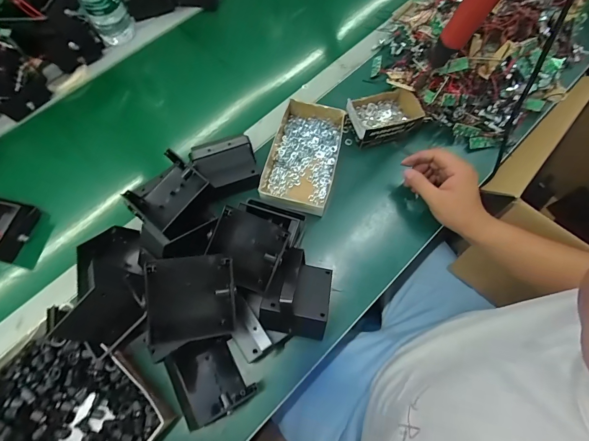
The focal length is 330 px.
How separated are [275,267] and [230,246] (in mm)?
68

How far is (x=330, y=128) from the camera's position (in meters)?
0.557

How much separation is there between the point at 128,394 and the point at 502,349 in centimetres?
40.3

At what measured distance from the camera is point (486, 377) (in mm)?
238

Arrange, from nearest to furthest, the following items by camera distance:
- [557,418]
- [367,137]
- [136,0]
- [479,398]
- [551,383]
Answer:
[557,418], [551,383], [479,398], [367,137], [136,0]

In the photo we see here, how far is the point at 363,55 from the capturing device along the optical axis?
0.628 m

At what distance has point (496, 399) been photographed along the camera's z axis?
0.213 meters

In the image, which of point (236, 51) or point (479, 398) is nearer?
point (479, 398)

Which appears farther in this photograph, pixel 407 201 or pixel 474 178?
pixel 407 201

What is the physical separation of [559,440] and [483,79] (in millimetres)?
532

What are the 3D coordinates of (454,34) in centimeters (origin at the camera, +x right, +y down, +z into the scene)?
(20.1, -23.4, 41.9)

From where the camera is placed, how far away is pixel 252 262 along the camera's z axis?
44.1 centimetres

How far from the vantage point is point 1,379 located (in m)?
0.403

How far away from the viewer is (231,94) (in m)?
1.267

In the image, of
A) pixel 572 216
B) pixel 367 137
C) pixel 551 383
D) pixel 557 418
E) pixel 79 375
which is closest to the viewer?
pixel 557 418

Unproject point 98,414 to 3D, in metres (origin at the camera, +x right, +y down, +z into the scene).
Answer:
(-0.240, 0.237, 0.408)

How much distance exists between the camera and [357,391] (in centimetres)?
55.8

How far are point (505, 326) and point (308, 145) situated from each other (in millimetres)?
366

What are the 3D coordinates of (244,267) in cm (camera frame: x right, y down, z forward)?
(-6.7, 6.2, 44.1)

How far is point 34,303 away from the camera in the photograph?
1.510ft

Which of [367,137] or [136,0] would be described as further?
[136,0]

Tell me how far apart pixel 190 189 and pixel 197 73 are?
80.0 centimetres

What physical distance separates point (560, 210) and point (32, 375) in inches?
42.22
